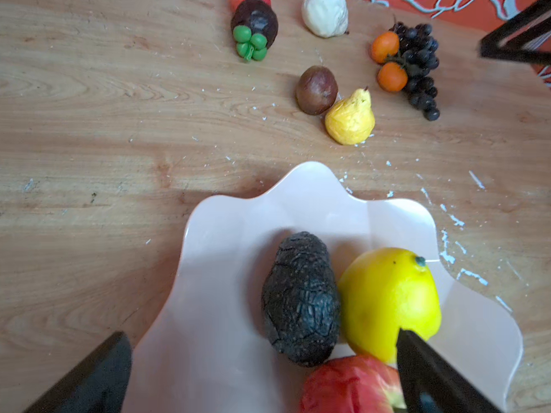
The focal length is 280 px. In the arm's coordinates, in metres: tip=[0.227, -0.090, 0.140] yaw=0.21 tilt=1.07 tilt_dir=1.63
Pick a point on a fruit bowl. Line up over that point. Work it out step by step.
Fruit bowl: at (215, 388)
Spot straight below the gripper: (215, 365)
Error right in the picture ≈ 0.001 m
Error up in the picture ≈ -0.011 m
Picture right, in the arm's axes = (cos(yaw), sin(yaw)) = (cos(0.21), sin(0.21)) = (0.978, 0.208)
Picture up, in the arm's axes = (-sin(yaw), cos(yaw)) = (-0.208, 0.978)
Move = error right * picture right + error up * picture up = 0.001 * (0.978, 0.208) + (-0.011) * (-0.208, 0.978) = (0.003, -0.011) m
New position = tip + move = (0.227, -0.090) + (0.003, -0.011) = (0.230, -0.101) m
Length of the move = sqrt(0.003^2 + (-0.011)^2) = 0.011 m
Lined up already (within 0.02 m)? 0.011 < 0.02, so yes
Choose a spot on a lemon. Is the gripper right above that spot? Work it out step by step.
Lemon: at (387, 289)
Spot straight below the gripper: (215, 365)
Error right in the picture ≈ 0.094 m
Error up in the picture ≈ 0.034 m
Picture right, in the arm's axes = (cos(yaw), sin(yaw)) = (cos(0.21), sin(0.21)) = (0.978, 0.208)
Picture up, in the arm's axes = (-sin(yaw), cos(yaw)) = (-0.208, 0.978)
Move = error right * picture right + error up * picture up = 0.094 * (0.978, 0.208) + 0.034 * (-0.208, 0.978) = (0.085, 0.053) m
New position = tip + move = (0.227, -0.090) + (0.085, 0.053) = (0.312, -0.037) m
Length of the move = sqrt(0.085^2 + 0.053^2) = 0.100 m
Lined up (within 0.02 m)? 0.100 >= 0.02, so no
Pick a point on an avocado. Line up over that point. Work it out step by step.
Avocado: at (301, 304)
Spot straight below the gripper: (215, 365)
Error right in the picture ≈ 0.047 m
Error up in the picture ≈ 0.029 m
Picture right, in the arm's axes = (cos(yaw), sin(yaw)) = (cos(0.21), sin(0.21)) = (0.978, 0.208)
Picture up, in the arm's axes = (-sin(yaw), cos(yaw)) = (-0.208, 0.978)
Move = error right * picture right + error up * picture up = 0.047 * (0.978, 0.208) + 0.029 * (-0.208, 0.978) = (0.040, 0.038) m
New position = tip + move = (0.227, -0.090) + (0.040, 0.038) = (0.267, -0.052) m
Length of the move = sqrt(0.040^2 + 0.038^2) = 0.055 m
Lined up already (within 0.02 m)? 0.055 >= 0.02, so no
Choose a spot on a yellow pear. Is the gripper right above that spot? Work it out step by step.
Yellow pear: at (348, 118)
Spot straight below the gripper: (215, 365)
Error right in the picture ≈ 0.131 m
Error up in the picture ≈ 0.224 m
Picture right, in the arm's axes = (cos(yaw), sin(yaw)) = (cos(0.21), sin(0.21)) = (0.978, 0.208)
Picture up, in the arm's axes = (-sin(yaw), cos(yaw)) = (-0.208, 0.978)
Move = error right * picture right + error up * picture up = 0.131 * (0.978, 0.208) + 0.224 * (-0.208, 0.978) = (0.082, 0.246) m
New position = tip + move = (0.227, -0.090) + (0.082, 0.246) = (0.309, 0.156) m
Length of the move = sqrt(0.082^2 + 0.246^2) = 0.259 m
Lined up (within 0.02 m)? 0.259 >= 0.02, so no
